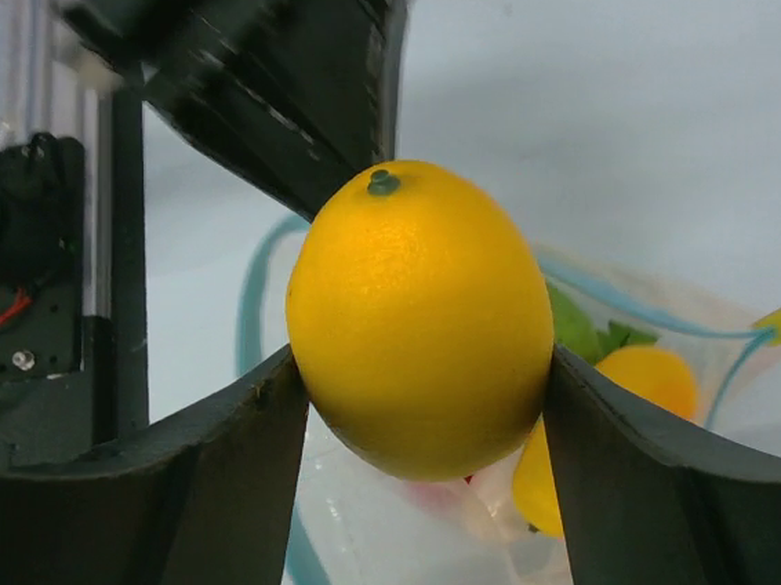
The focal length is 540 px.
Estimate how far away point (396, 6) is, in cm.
14.0
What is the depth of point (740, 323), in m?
0.393
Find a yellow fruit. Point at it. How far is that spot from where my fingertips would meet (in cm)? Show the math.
Where the fingertips would meet: at (429, 348), depth: about 14.9 cm
Yellow fruit: at (420, 323), depth: about 11.0 cm
Ahead = object depth - fingertip depth = 11.0 - 14.9 = -3.9 cm
Right of the fingertips: about -0.1 cm
Down from the fingertips: about -0.9 cm
Distance = sqrt(ahead^2 + right^2 + down^2) = sqrt((-3.9)^2 + (-0.1)^2 + (-0.9)^2) = 4.0 cm
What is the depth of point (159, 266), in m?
0.432
